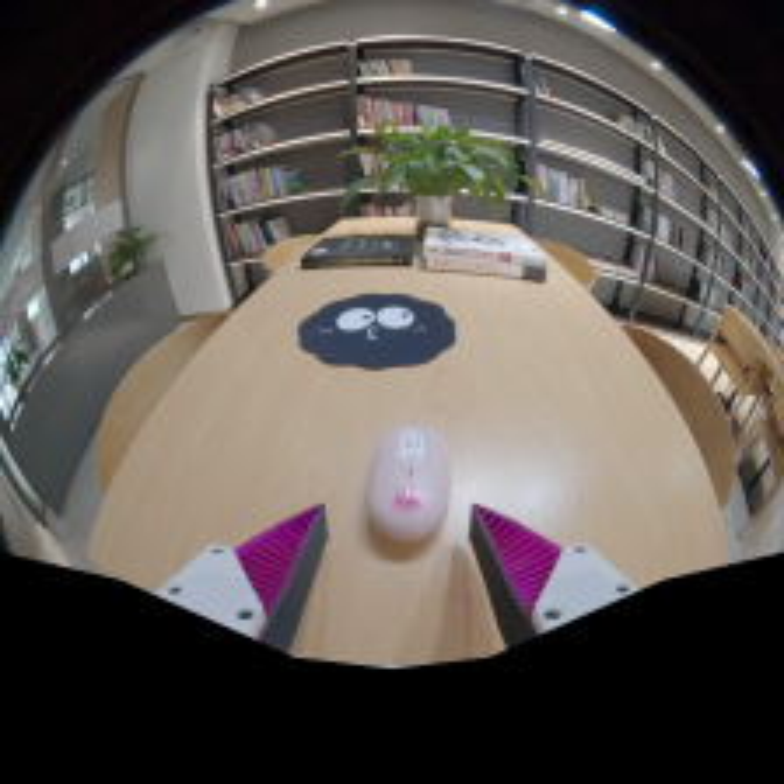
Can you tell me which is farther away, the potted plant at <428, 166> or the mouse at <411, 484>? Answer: the potted plant
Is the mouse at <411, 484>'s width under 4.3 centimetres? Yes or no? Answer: no
